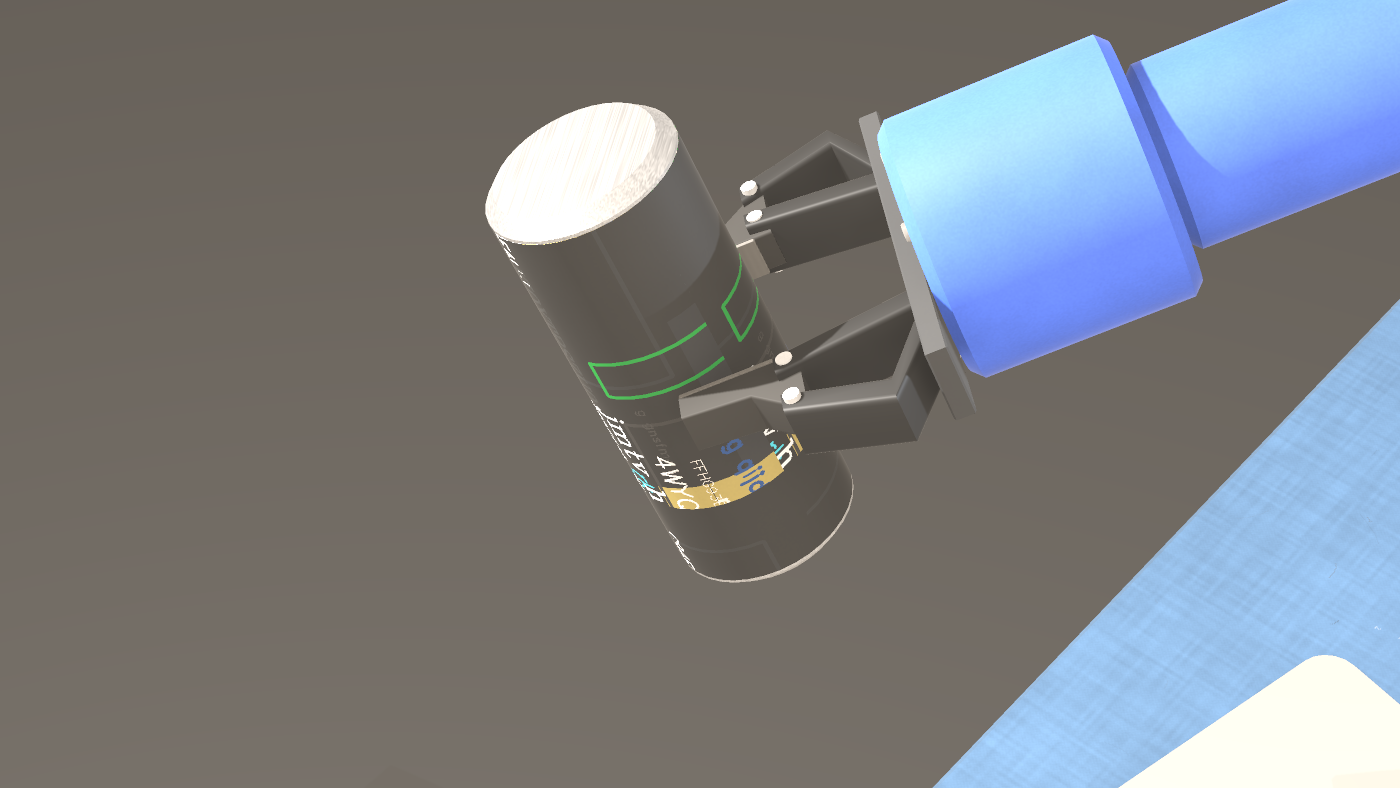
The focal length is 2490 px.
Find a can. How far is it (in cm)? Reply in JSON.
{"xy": [662, 332], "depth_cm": 63.0}
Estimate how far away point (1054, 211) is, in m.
0.61
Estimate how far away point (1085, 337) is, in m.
0.64
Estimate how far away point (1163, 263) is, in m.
0.62
